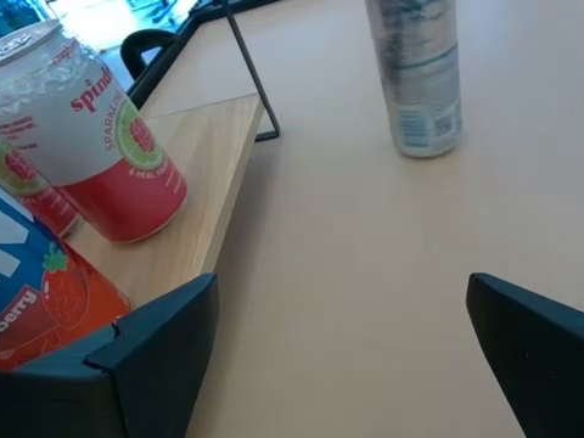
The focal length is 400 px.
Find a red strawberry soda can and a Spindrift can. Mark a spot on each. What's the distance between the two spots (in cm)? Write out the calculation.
Red strawberry soda can: pixel (13, 297), depth ≈ 15.0 cm
Spindrift can: pixel (414, 23), depth ≈ 23.7 cm
Offset in the image plane ≈ 23.2 cm
Depth offset = 23.7 - 15.0 = 8.7 cm
Straight-line distance = √(offset in the image plane² + depth offset²) = √(23.2² + 8.7²) = 24.8 cm
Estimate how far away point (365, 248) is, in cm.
26.5
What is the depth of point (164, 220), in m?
0.25
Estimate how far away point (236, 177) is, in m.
0.29
